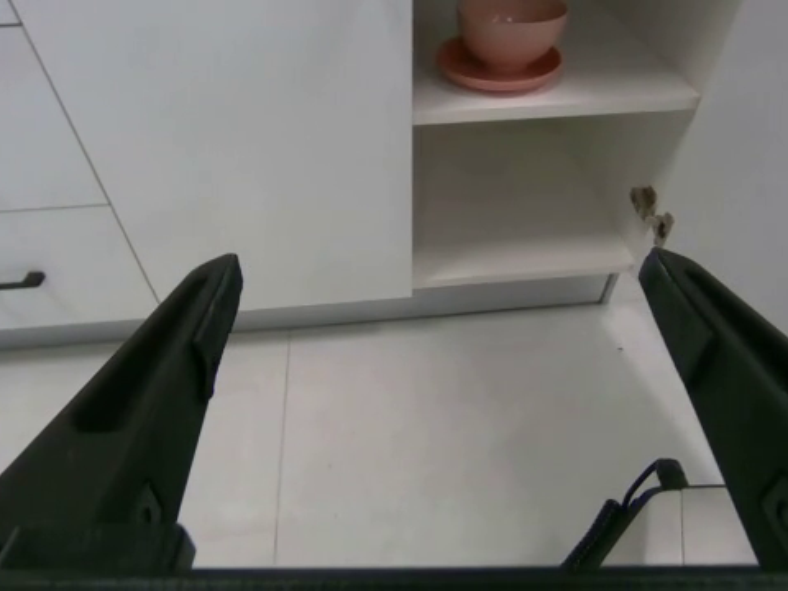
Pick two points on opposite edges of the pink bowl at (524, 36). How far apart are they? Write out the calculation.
True size ≈ 12.1 cm
Opposite edges: (463, 36), (558, 36)
Size in the image = 558 - 463 = 95 px
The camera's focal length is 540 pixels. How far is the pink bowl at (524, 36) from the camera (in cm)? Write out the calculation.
Depth = focal length × true size / size in the image = 540 × 12.1 / 95 = 68.8 cm
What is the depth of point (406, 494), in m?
0.736
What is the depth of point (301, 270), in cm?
77.9
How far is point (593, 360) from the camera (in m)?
0.883
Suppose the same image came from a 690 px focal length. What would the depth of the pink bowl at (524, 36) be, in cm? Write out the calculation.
Depth = focal length × true size / size in the image = 690 × 12.1 / 95 = 87.9 cm
